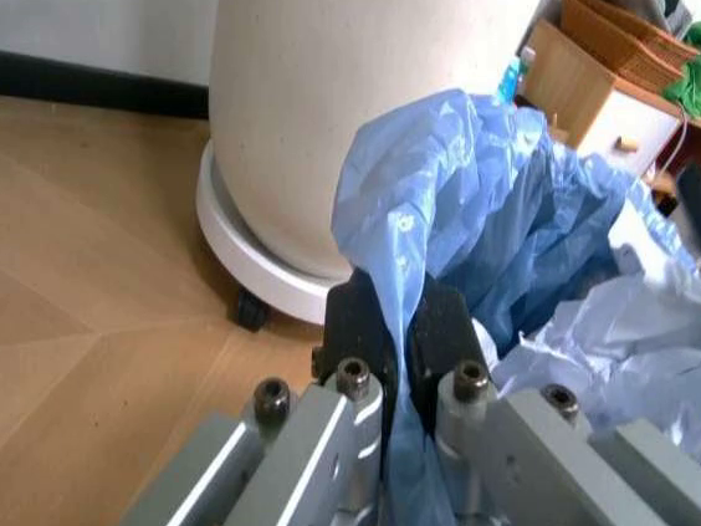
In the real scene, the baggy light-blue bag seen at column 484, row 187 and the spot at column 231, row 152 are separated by 44 centimeters, point to point.
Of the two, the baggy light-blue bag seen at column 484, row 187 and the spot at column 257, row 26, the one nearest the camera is the baggy light-blue bag seen at column 484, row 187.
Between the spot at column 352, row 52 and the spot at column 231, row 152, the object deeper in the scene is the spot at column 231, row 152.
